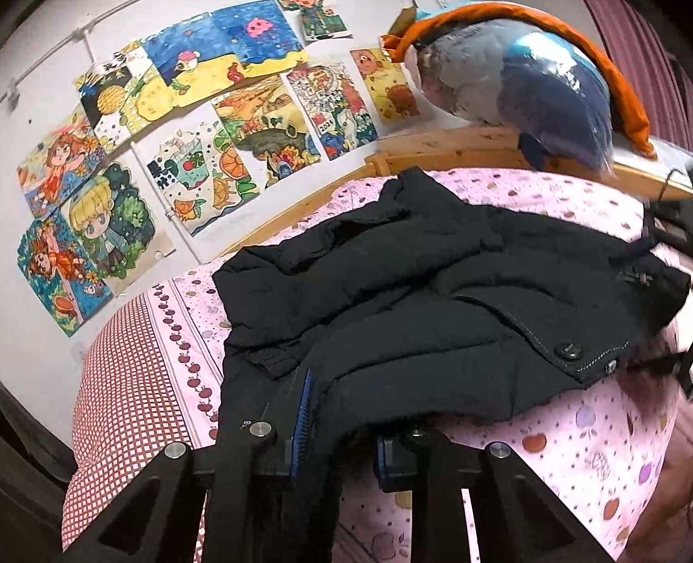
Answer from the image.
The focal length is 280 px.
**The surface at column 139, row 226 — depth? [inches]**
around 25.7 in

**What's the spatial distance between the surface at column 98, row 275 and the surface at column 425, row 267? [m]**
around 0.881 m

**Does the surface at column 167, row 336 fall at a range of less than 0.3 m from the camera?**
no

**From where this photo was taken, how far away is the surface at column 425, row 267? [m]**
around 0.337 m

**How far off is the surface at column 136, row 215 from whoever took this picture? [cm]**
around 64.1 cm

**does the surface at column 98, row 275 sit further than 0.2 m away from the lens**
yes

